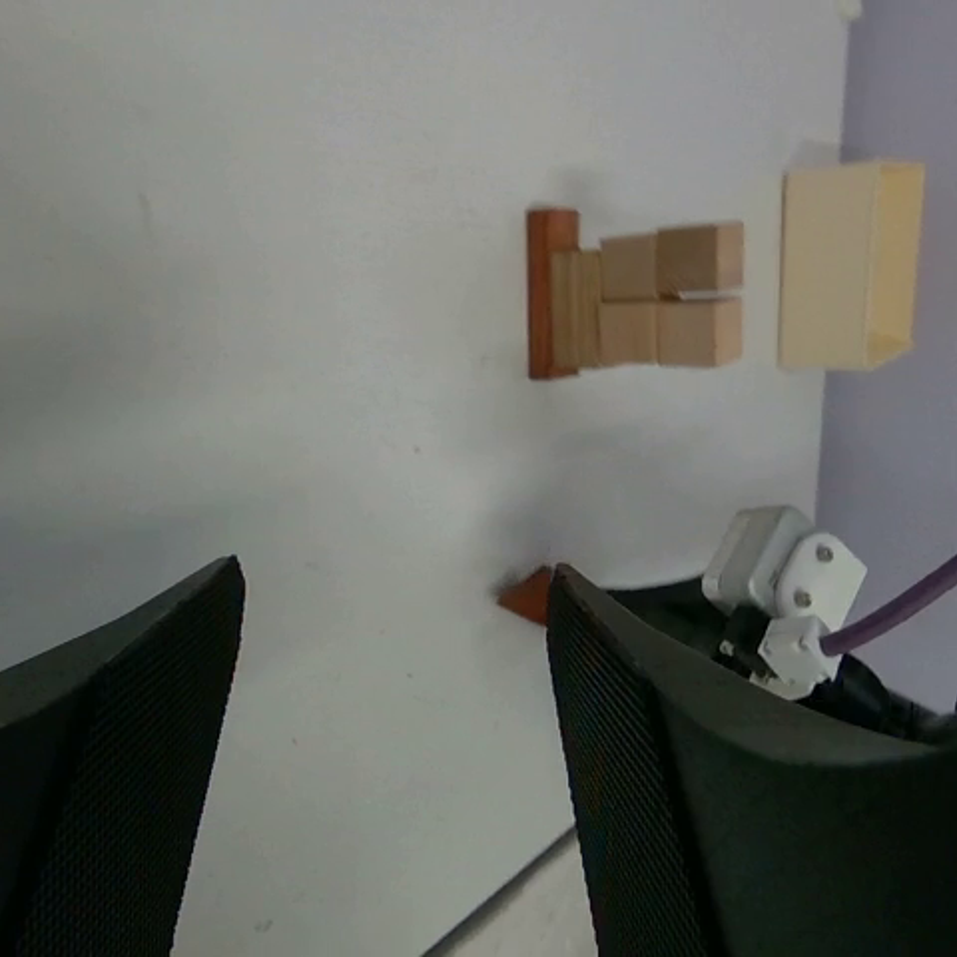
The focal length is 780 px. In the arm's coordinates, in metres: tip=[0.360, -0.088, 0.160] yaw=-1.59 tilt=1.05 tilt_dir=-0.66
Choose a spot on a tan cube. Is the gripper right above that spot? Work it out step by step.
Tan cube: pixel (698, 329)
Spot straight below the gripper: (73, 498)
Offset right in the picture ≈ 0.247 m
Offset up in the picture ≈ 0.065 m
Picture right, in the arm's axes = (cos(yaw), sin(yaw)) = (cos(-1.59), sin(-1.59)) = (-0.019, -1.000)
Picture up, in the arm's axes = (-sin(yaw), cos(yaw)) = (1.000, -0.019)
Move = offset right × picture right + offset up × picture up = 0.247 × (-0.019, -1.000) + 0.065 × (1.000, -0.019) = (0.060, -0.248) m
New position = tip + move = (0.360, -0.088) + (0.060, -0.248) = (0.420, -0.336) m
Length of the move = √(0.060² + (-0.248)²) = 0.255 m
Lined up (within 0.02 m)? 0.255 ≥ 0.02, so no
